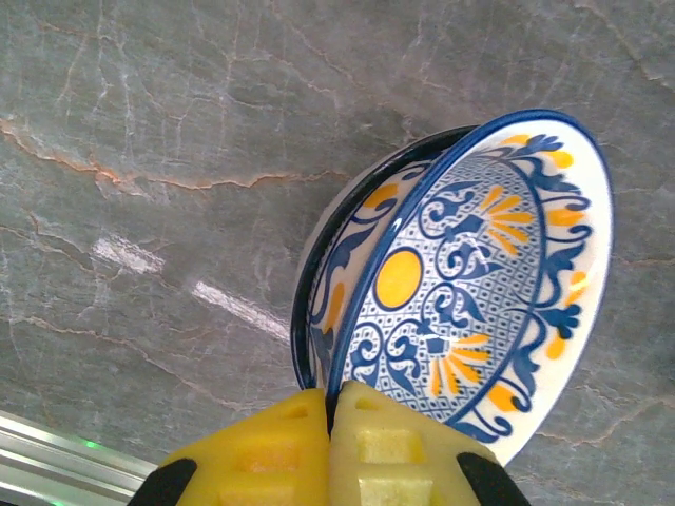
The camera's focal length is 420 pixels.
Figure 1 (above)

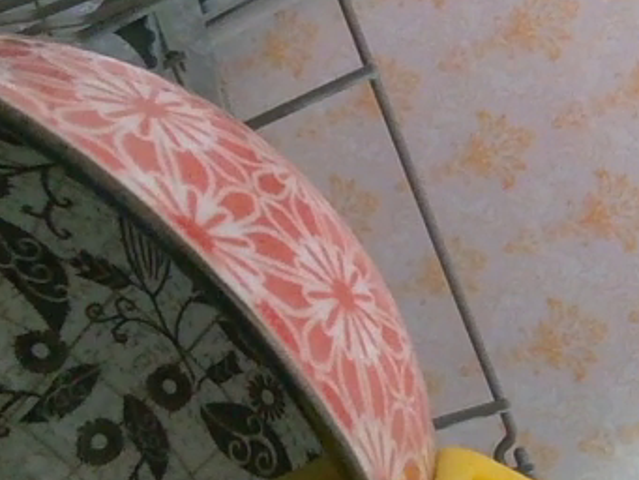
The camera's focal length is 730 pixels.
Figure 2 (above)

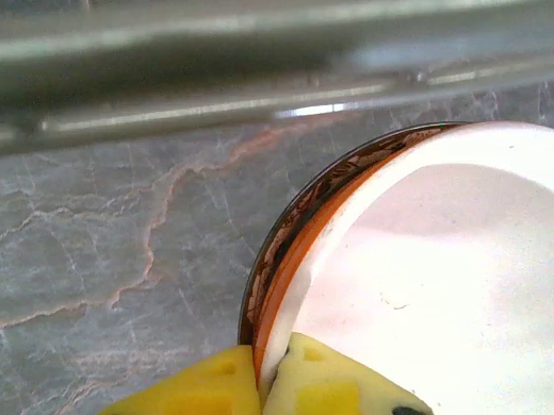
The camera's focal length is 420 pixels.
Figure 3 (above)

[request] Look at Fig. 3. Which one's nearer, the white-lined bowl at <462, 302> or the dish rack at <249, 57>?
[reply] Comparing the white-lined bowl at <462, 302> and the dish rack at <249, 57>, the smaller distance from the camera belongs to the white-lined bowl.
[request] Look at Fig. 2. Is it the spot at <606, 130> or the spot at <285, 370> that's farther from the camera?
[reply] As for the spot at <606, 130> and the spot at <285, 370>, the farther away is the spot at <606, 130>.
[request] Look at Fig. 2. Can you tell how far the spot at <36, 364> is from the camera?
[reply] In camera coordinates, the spot at <36, 364> has a depth of 14cm.
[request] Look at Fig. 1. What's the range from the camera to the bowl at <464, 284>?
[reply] The bowl at <464, 284> has a depth from the camera of 16cm.
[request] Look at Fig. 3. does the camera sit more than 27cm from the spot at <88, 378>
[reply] no
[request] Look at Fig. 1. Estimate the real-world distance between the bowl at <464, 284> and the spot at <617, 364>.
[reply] The 3D distance between the bowl at <464, 284> and the spot at <617, 364> comes to 14cm.
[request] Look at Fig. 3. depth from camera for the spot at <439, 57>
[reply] The spot at <439, 57> has a depth from the camera of 17cm.
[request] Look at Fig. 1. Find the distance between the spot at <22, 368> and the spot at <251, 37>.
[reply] From the spot at <22, 368> to the spot at <251, 37> it is 17cm.
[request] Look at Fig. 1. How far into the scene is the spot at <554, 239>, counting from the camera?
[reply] The spot at <554, 239> lies at roughly 15cm from the camera.
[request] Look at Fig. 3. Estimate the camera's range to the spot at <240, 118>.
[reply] The camera depth at the spot at <240, 118> is 16cm.
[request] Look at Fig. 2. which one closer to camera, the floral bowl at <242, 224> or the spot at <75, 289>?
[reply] Of the floral bowl at <242, 224> and the spot at <75, 289>, the lower depth value goes to the floral bowl at <242, 224>.
